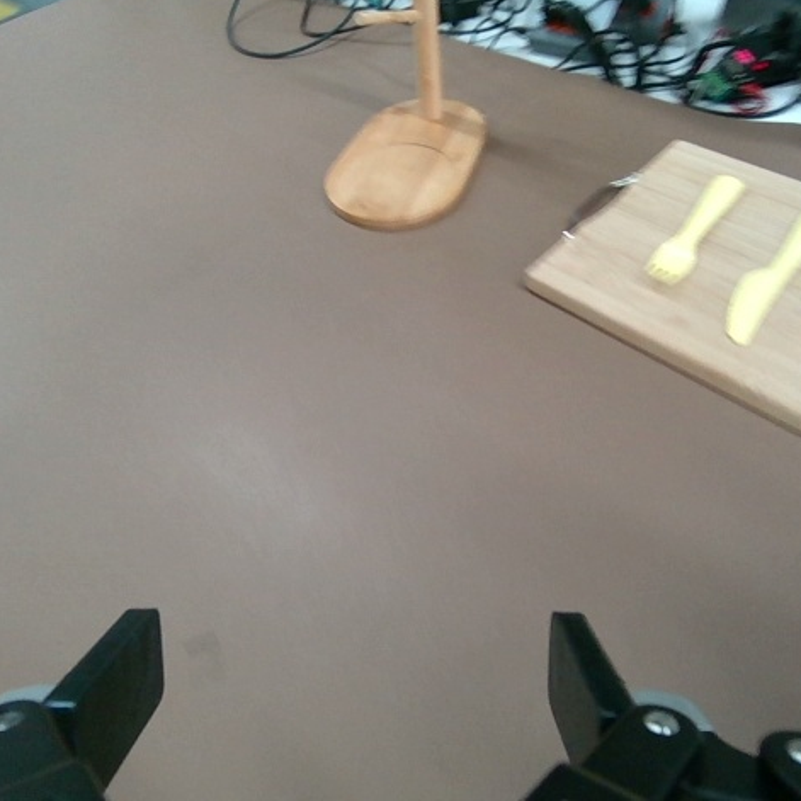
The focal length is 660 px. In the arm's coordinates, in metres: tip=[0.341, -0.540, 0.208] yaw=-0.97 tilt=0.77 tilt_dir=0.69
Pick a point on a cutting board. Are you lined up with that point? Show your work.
Cutting board: pixel (732, 368)
Where the gripper would land if lowered vertically: (421, 787)
Error right in the picture ≈ 0.226 m
Error up in the picture ≈ 0.244 m
Picture right, in the arm's axes = (cos(yaw), sin(yaw)) = (cos(-0.97), sin(-0.97)) = (0.565, -0.825)
Picture up, in the arm's axes = (-sin(yaw), cos(yaw)) = (0.825, 0.565)
Move = error right × picture right + error up × picture up = 0.226 × (0.565, -0.825) + 0.244 × (0.825, 0.565) = (0.329, -0.049) m
Goal = tip + move = (0.341, -0.540) + (0.329, -0.049) = (0.670, -0.589) m
Distance to move = √(0.329² + (-0.049)²) = 0.333 m
Lined up (within 0.02 m)? 0.333 ≥ 0.02, so no
